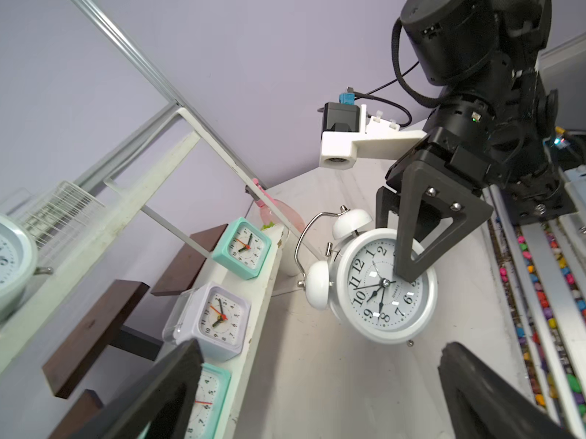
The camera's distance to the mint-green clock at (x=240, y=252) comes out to 33.3 centimetres.
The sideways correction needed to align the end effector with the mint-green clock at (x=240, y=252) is 11.3 centimetres to the left.
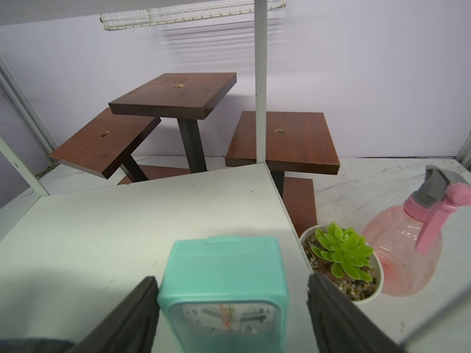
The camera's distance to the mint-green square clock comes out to 8.6 centimetres.
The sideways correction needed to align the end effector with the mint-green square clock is 0.5 centimetres to the left.
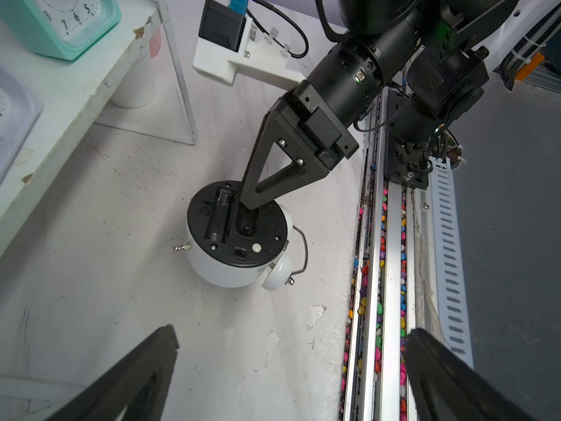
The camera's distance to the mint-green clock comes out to 14.9 centimetres.
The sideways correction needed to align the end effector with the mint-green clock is 14.9 centimetres to the left.
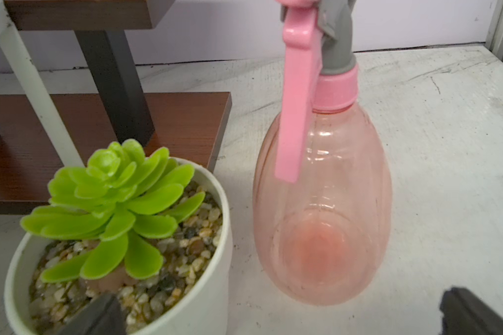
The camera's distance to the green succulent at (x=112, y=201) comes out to 12.9 centimetres.
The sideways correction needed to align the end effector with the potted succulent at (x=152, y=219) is 5.3 centimetres to the left.
